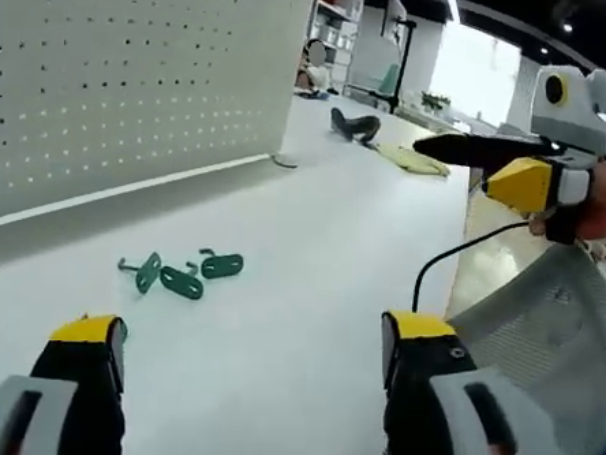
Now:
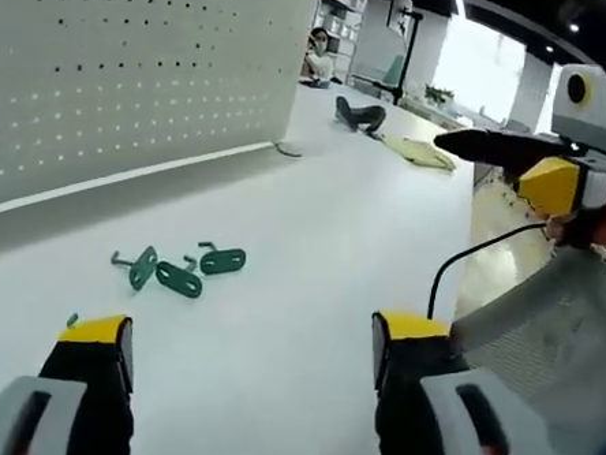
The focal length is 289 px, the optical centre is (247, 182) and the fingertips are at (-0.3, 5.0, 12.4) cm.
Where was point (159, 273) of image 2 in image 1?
[163, 278]
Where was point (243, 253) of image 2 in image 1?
[241, 258]
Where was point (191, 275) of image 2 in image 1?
[194, 278]
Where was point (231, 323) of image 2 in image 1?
[231, 326]
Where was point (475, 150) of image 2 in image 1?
[456, 154]
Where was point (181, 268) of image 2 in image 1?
[184, 272]
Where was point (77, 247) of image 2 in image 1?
[83, 255]
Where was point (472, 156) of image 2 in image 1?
[454, 160]
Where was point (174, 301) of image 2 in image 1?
[177, 304]
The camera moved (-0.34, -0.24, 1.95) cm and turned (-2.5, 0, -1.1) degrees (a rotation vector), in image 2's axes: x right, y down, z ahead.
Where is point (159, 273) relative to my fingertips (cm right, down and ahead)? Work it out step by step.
Same point in image 1: (163, 278)
Lens distortion: small
With the camera's turn undone = (163, 278) rotated by (2.5, 0, 1.1) degrees = (162, 263)
Disparity in y = 263 − 273 = -10 px
Pixels from centre = 263 − 182 = 81 px
Depth = (focal length × move down − pixels from centre × move ahead) ÷ disparity = (289 × (-0.24) − 81 × 1.95) ÷ (-10) = (-69.36 − 157.95) ÷ (-10) = -227.31 ÷ (-10) = 22.7 cm
Right of the camera ≈ -7.4 cm
Down from the camera ≈ 7.7 cm
From the fingertips = (right, down, depth) − fingertips = (-7.4, 7.7, 22.7) − (-0.3, 5.0, 12.4) = (-7.1, 2.7, 10.3) cm
Is that point where the fingertips would close? no
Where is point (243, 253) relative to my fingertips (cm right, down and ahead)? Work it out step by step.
Same point in image 1: (241, 258)
Lens distortion: small
With the camera's turn undone = (241, 258) rotated by (2.5, 0, 1.1) degrees = (240, 245)
Disparity in y = 245 − 253 = -8 px, too small to triangulate
Estimated depth ≈ 26.4 cm
Right of the camera = (x − centre x) × depth ÷ focal length = (243 − 247) × 26.4 ÷ 289 = -0.4 cm
Down from the camera = (y − centre y) × depth ÷ focal length = (253 − 182) × 26.4 ÷ 289 = 6.5 cm
From the fingertips = (right, down, depth) − fingertips = (-0.4, 6.5, 26.4) − (-0.3, 5.0, 12.4) = (-0.1, 1.5, 14.0) cm
Is that point where the fingertips would close? no
